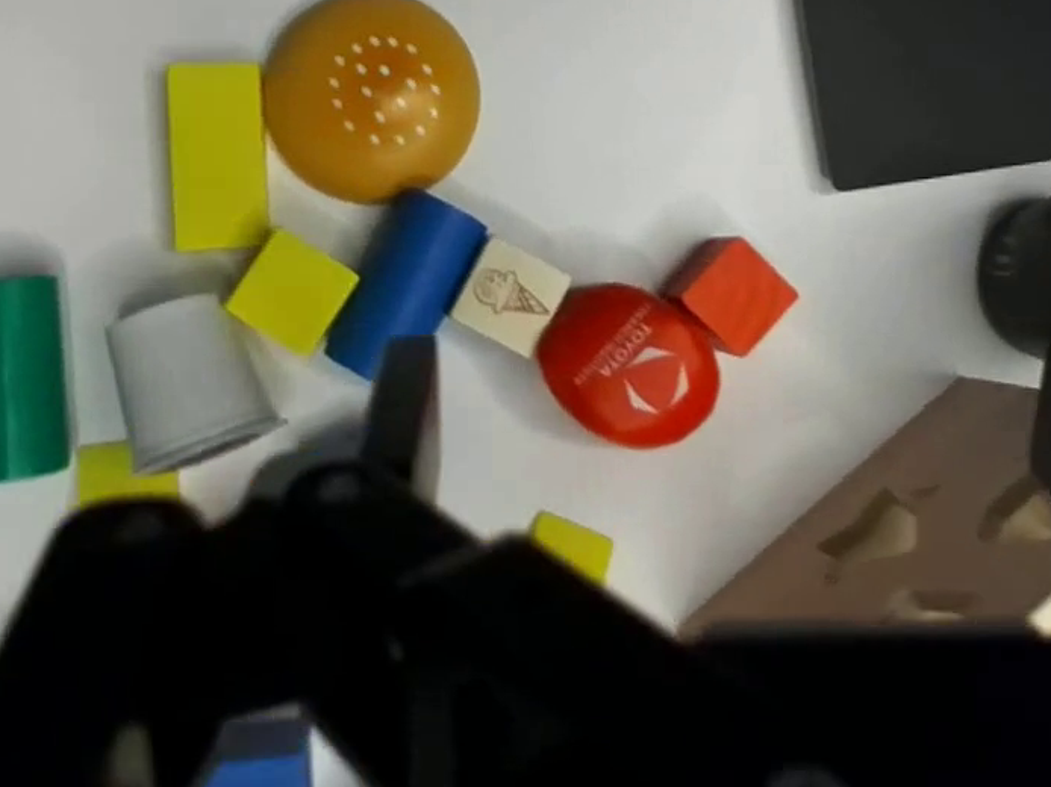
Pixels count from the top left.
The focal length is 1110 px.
Could you tell me the width of the cube?
A: 3.0 cm
B: 1.6 cm
C: 5.5 cm
A
